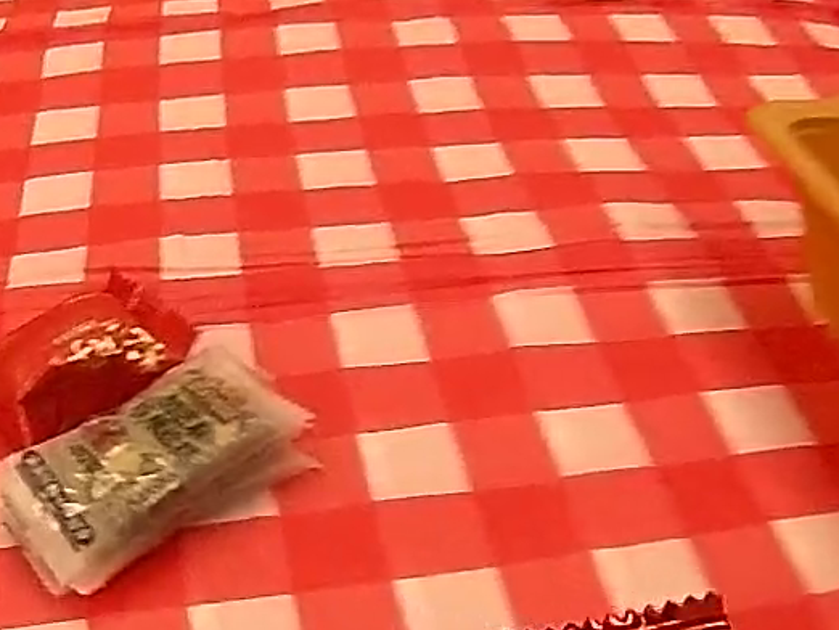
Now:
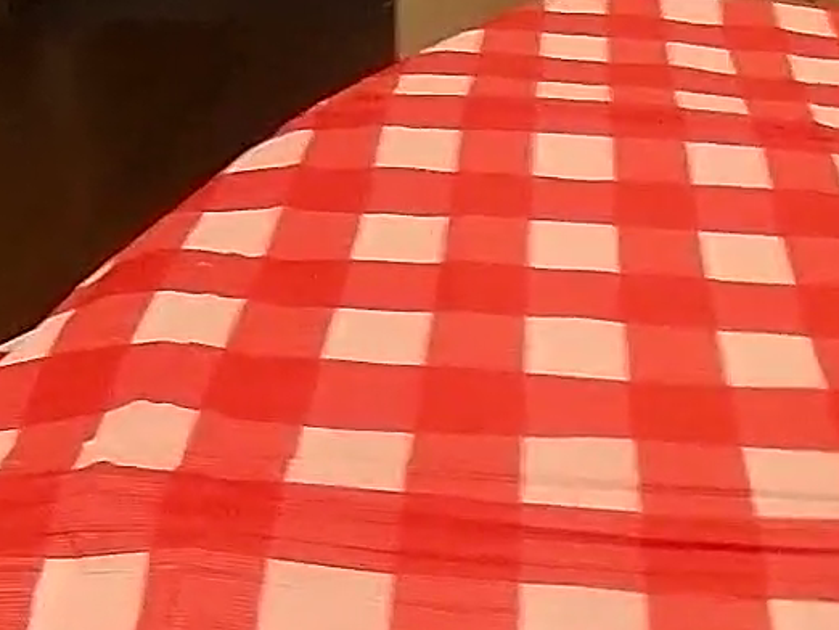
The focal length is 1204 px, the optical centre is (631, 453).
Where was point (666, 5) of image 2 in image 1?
out of view
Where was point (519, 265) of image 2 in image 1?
out of view
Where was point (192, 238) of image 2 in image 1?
out of view
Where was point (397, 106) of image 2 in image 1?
out of view
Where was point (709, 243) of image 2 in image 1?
out of view
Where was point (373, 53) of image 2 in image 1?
out of view
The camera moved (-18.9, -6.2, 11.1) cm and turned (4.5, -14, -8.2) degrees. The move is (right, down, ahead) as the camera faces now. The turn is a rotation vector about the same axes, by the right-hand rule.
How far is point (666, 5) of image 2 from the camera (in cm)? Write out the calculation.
Match in image 1: out of view, so can't triangulate
Estimated depth ≈ 54.1 cm
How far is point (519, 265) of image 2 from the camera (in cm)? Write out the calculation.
Match in image 1: out of view, so can't triangulate
Estimated depth ≈ 36.2 cm
